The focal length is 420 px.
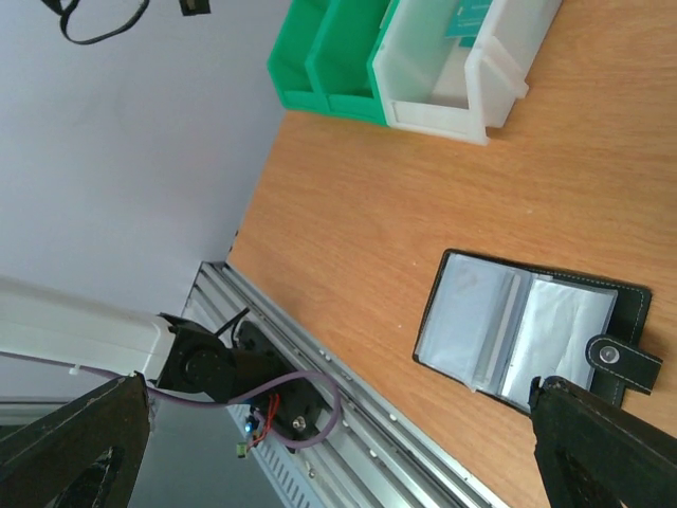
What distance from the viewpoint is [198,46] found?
630 mm

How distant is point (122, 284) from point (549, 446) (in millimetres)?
725

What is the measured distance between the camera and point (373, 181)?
0.469 metres

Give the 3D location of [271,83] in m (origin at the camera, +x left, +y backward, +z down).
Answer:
(0.110, -0.711, -0.288)

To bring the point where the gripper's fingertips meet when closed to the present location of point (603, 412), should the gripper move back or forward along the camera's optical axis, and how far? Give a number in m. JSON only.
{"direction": "back", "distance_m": 0.024}

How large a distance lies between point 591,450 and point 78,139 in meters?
0.686

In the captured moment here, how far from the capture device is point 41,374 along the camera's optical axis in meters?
0.672

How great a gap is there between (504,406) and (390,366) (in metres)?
0.113

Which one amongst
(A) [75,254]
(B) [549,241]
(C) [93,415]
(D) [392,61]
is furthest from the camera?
(A) [75,254]

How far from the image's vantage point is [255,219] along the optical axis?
654 millimetres

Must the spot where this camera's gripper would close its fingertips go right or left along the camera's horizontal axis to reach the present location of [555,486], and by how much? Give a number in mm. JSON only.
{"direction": "right", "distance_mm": 44}

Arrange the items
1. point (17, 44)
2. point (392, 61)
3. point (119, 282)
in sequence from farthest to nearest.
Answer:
1. point (119, 282)
2. point (17, 44)
3. point (392, 61)

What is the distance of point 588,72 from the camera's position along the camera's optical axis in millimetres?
317

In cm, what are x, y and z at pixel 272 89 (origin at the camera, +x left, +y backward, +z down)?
(10.9, -71.6, -27.9)

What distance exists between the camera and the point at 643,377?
0.232 meters

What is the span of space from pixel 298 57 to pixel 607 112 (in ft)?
1.352

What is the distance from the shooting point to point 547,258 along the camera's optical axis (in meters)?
0.306

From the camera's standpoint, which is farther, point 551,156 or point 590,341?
point 551,156

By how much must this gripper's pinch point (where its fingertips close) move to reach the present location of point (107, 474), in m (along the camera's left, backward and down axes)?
(0.046, 0.013, 0.011)

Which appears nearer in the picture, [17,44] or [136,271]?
[17,44]

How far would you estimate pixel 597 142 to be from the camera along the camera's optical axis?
0.300 metres

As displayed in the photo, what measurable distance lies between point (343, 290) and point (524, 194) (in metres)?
0.214

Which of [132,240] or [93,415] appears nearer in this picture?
[93,415]

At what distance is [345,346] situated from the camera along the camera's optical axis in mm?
440

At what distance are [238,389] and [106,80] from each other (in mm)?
466

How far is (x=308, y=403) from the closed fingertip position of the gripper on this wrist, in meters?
0.373

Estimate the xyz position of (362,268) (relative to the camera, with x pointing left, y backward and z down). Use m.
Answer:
(-0.029, -0.450, 0.019)
